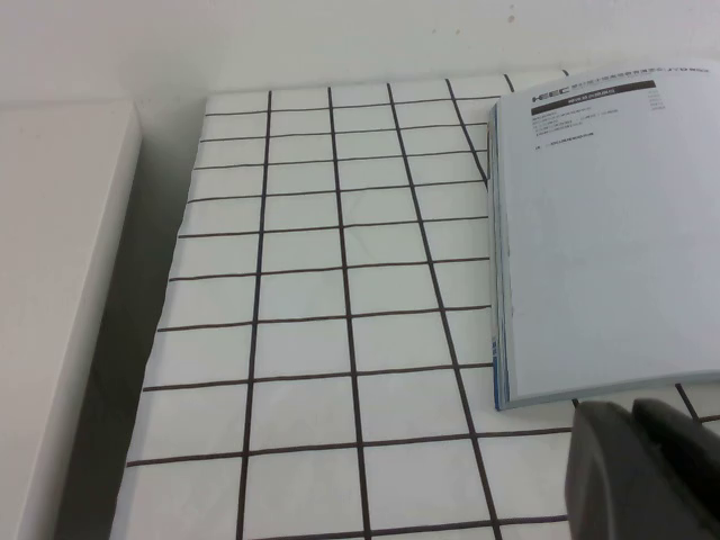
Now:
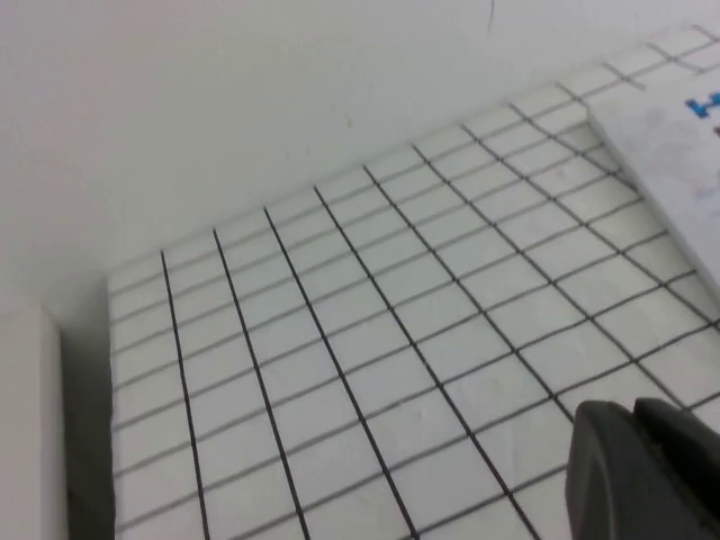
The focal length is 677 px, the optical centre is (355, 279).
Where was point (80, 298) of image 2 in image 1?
[173, 110]
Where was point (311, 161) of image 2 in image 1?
[453, 51]
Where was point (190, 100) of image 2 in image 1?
out of view
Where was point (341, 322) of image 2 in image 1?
[440, 214]
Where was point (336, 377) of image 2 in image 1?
[422, 263]
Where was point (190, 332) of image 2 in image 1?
[279, 174]
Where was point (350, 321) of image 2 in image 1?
[450, 216]
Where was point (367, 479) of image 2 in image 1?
[431, 366]
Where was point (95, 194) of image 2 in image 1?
[228, 1]
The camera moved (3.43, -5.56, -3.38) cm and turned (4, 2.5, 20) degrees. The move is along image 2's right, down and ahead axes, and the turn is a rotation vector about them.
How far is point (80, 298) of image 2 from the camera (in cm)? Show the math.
In image 1: (173, 110)
Lens distortion: small
Without the rotation = (173, 110) rotated by (-4, -2.5, -20) degrees = (105, 234)
Parallax in y = 234 - 298 = -64 px
Pixels from centre = 234 - 279 = -45 px
Depth = (focal length · move down - pixels from centre · move ahead) / parallax = (677 · (-5.56) - (-45) · (-3.38)) / (-64) = (-3764.12 - 152.1) / (-64) = -3916.22 / (-64) = 61.2 cm
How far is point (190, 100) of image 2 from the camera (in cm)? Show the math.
In image 1: out of view, so can't triangulate
Depth by eye ≈ 53.9 cm
